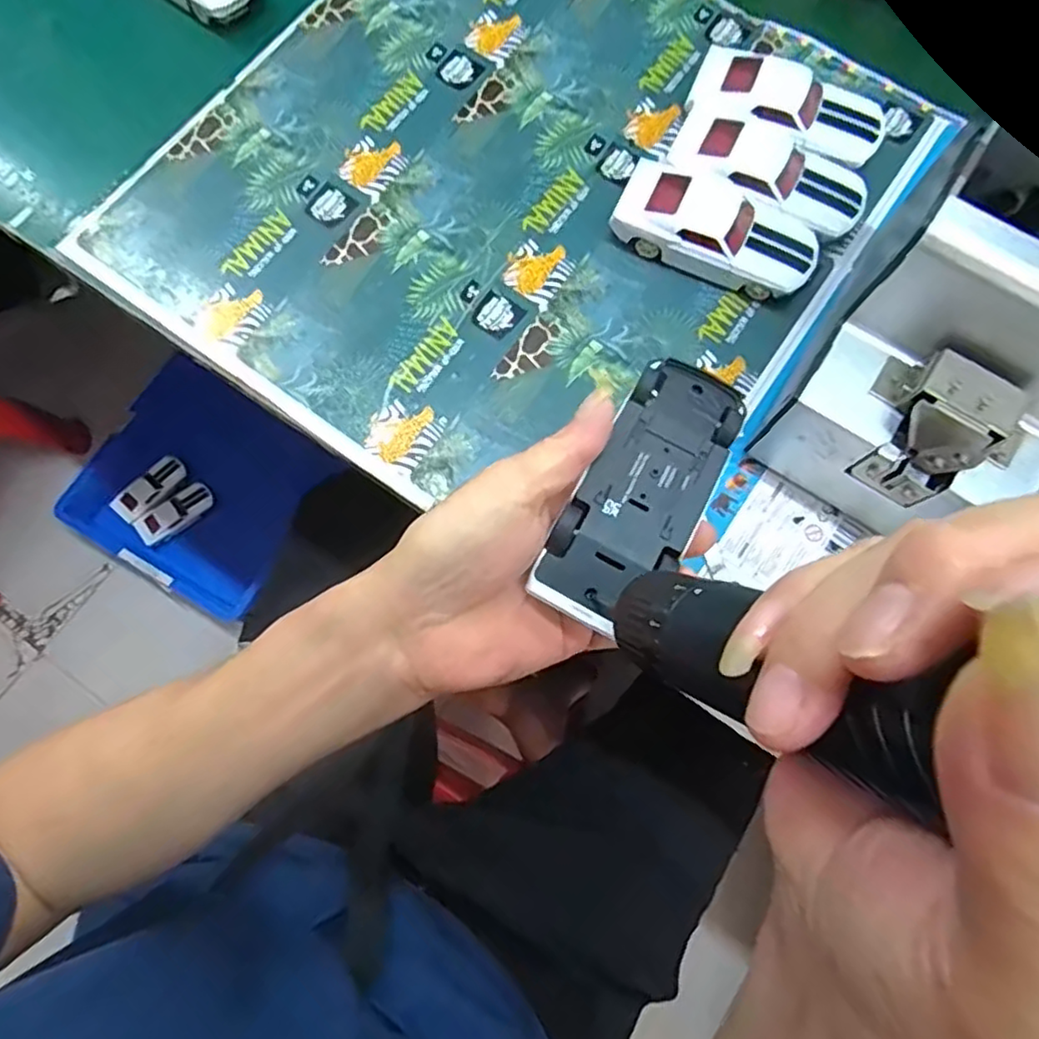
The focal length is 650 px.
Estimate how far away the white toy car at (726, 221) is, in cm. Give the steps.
Opposite edges: (621, 193), (815, 269)
Real span: about 13.5 cm
Span in pixels = sqrt((815 - 621)^2 + (269 - 193)^2) = 208 px
Depth = focal length * real span / span in pixels = 650 * 13.5 / 208 = 42.2 cm
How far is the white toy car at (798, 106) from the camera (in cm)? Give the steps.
Opposite edges: (701, 65), (884, 139)
Real span: about 13.5 cm
Span in pixels = sqrt((884 - 701)^2 + (139 - 65)^2) = 197 px
Depth = focal length * real span / span in pixels = 650 * 13.5 / 197 = 44.5 cm
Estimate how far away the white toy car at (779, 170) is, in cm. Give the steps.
Opposite edges: (682, 124), (863, 213)
Real span: about 13.5 cm
Span in pixels = sqrt((863 - 682)^2 + (213 - 124)^2) = 202 px
Depth = focal length * real span / span in pixels = 650 * 13.5 / 202 = 43.4 cm
